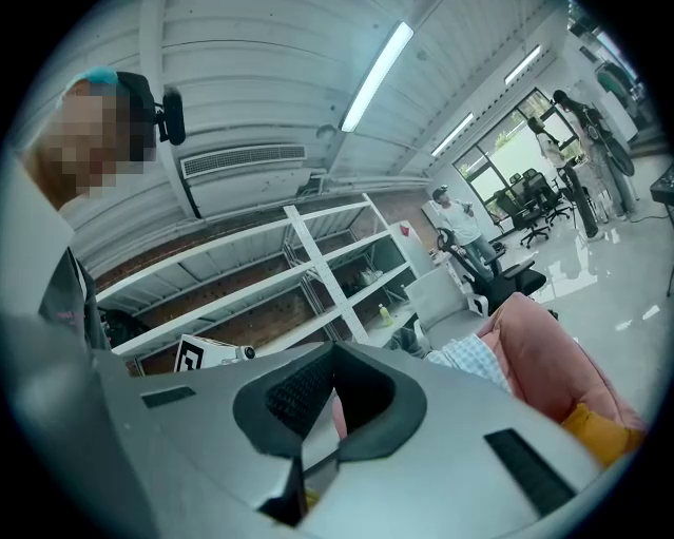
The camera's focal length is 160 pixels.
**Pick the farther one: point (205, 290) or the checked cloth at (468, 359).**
Point (205, 290).

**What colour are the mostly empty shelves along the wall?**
White

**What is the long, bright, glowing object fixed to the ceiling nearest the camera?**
It is a tube-style ceiling light.

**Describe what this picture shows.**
A fisheye view of a bright room with a metal-roofed ceiling, shelving along a brick wall, office chairs, a person with a blurred face close by on the left, and several people standing near large windows in the background.

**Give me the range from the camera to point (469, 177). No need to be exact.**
~3.6 metres.

